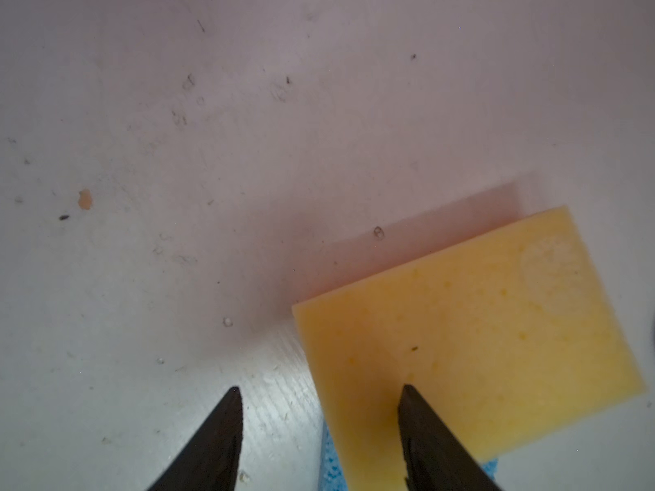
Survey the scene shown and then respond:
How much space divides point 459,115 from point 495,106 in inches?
0.65

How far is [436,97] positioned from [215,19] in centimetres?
9.8

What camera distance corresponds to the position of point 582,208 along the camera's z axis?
0.437 feet

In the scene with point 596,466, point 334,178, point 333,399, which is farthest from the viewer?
point 596,466

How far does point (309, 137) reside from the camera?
4.67 inches

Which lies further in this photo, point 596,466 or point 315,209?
point 596,466

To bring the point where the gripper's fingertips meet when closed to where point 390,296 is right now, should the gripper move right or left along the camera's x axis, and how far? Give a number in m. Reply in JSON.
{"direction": "right", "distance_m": 0.028}

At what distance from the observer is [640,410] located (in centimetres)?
14.6

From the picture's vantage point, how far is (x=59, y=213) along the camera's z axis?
11.1cm

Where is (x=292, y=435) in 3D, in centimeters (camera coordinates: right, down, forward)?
(-1.7, 8.4, 12.9)

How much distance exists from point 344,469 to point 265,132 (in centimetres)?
12.7

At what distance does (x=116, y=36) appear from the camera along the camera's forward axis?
10.8 cm

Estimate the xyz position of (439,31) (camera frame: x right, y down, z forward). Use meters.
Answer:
(0.048, -0.086, 0.120)

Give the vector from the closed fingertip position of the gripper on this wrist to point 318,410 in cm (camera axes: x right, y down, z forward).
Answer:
(0.0, 2.2, 3.5)

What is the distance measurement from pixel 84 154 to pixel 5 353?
8.9 cm

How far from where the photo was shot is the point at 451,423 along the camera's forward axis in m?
0.101

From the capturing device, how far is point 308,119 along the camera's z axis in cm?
11.8

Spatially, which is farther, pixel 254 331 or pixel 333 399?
pixel 254 331

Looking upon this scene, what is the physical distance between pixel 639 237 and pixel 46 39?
273 mm

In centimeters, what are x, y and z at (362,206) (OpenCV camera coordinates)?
(1.5, -1.6, 12.3)

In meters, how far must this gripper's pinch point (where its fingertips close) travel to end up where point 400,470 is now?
0.041

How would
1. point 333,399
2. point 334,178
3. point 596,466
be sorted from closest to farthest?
point 333,399, point 334,178, point 596,466

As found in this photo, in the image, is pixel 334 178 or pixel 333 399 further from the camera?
pixel 334 178

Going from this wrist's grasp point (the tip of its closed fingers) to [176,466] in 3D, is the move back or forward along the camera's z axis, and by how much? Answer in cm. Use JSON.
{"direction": "back", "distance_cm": 3.2}

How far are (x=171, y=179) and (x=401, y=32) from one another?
11.4 cm

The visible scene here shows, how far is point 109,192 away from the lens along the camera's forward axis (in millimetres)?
112

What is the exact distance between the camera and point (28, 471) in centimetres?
11.8
